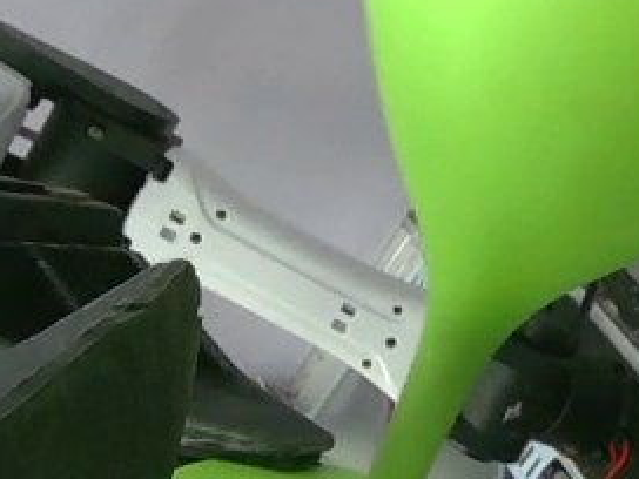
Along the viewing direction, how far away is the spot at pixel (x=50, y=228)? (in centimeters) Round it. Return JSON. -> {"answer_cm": 23}
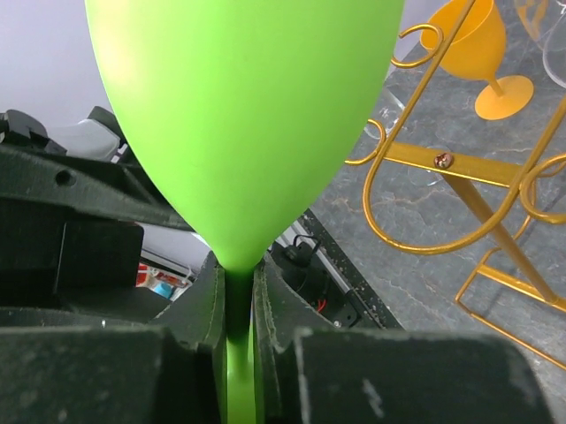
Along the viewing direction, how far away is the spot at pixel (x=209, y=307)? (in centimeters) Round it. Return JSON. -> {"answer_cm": 9}
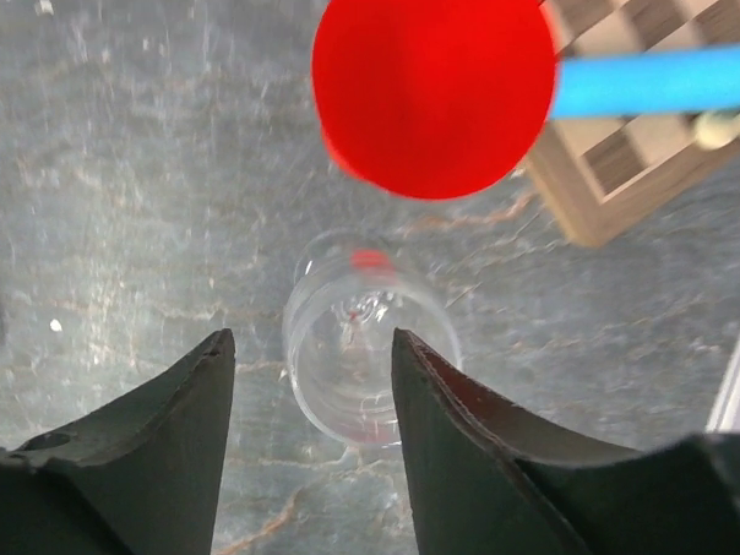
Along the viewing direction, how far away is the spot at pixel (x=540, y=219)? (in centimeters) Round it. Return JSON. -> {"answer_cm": 36}
